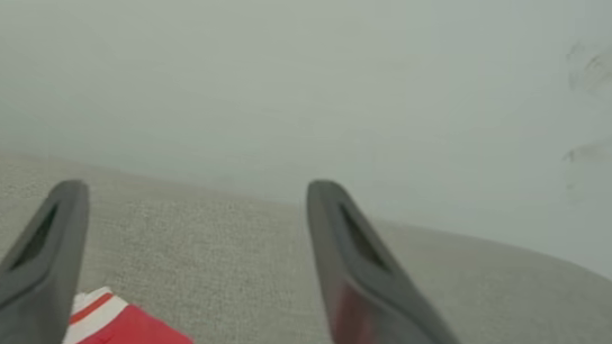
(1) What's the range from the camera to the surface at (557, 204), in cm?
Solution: Approx. 63.5cm.
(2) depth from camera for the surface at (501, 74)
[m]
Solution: Approx. 0.566m.
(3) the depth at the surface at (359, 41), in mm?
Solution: Approx. 543mm.
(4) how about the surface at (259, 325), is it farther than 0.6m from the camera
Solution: No.
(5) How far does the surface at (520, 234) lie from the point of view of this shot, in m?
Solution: Approx. 0.650m.
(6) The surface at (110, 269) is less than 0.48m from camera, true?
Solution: Yes.
